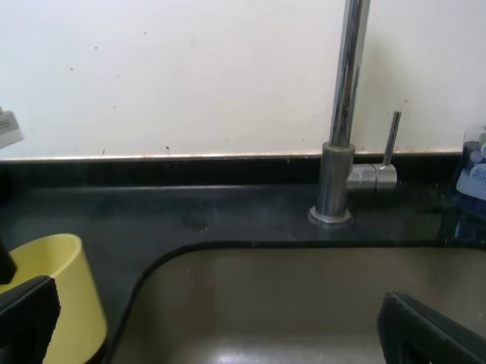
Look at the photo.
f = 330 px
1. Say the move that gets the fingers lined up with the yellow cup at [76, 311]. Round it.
left: 10 centimetres and down: 10 centimetres
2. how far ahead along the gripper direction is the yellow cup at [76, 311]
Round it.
8 centimetres
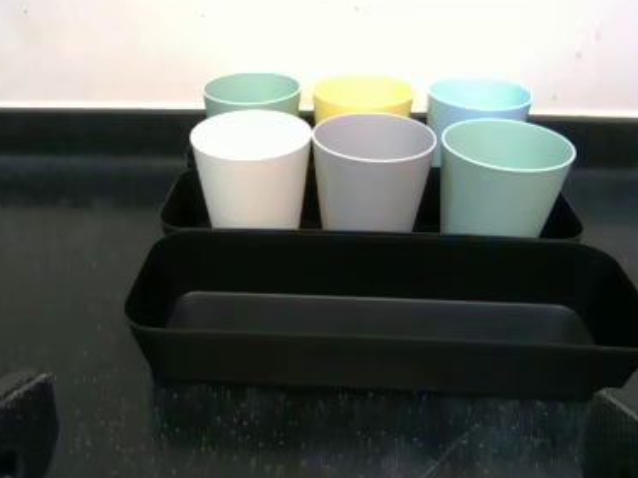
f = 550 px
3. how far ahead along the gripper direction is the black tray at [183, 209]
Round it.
28 centimetres
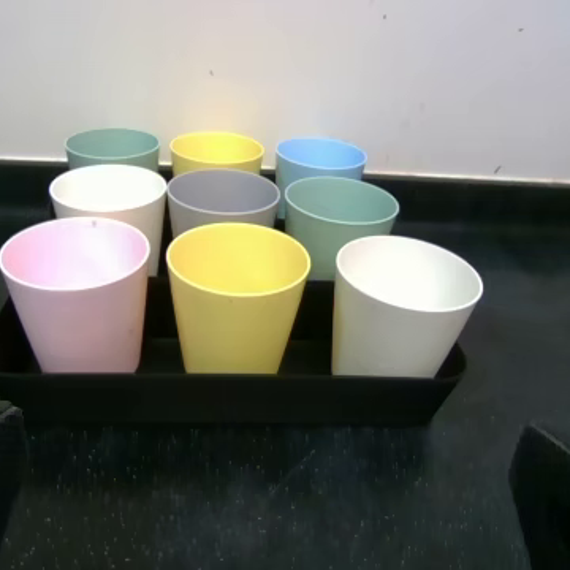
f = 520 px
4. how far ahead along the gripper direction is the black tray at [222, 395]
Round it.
14 centimetres
